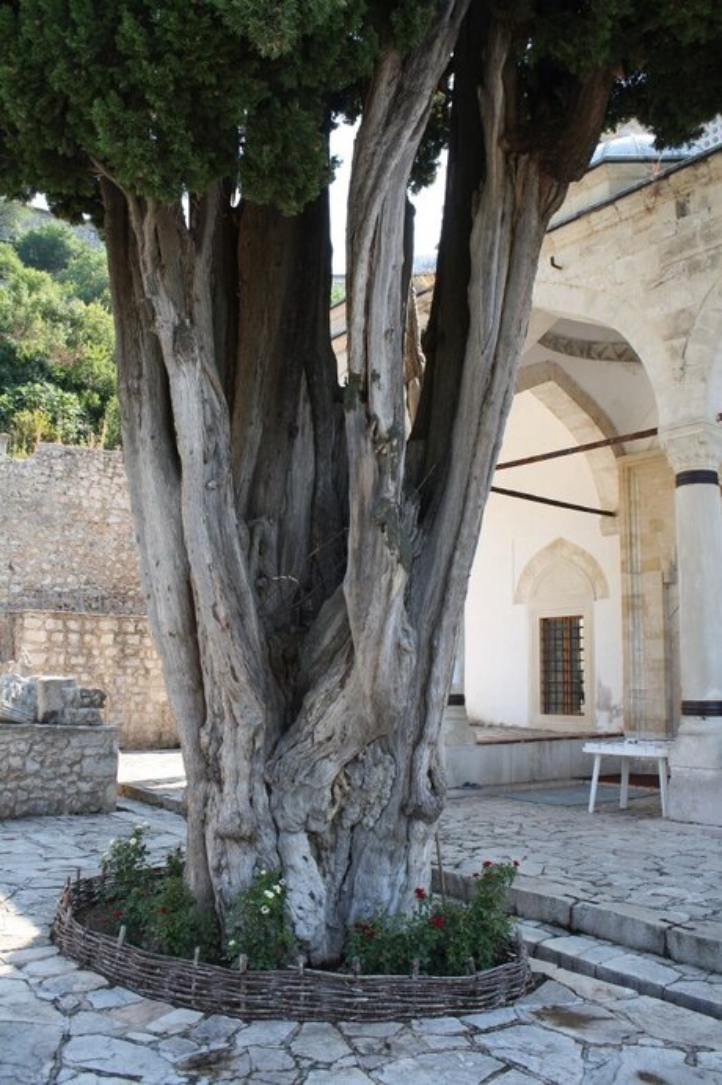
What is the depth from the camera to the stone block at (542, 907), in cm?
485.5
